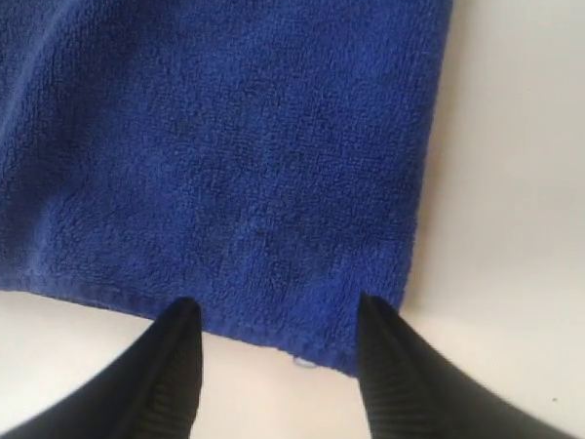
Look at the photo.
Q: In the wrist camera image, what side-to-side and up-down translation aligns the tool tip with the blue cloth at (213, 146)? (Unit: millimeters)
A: left 22 mm, then up 31 mm
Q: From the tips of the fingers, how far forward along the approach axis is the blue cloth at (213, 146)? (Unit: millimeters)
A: 64 mm
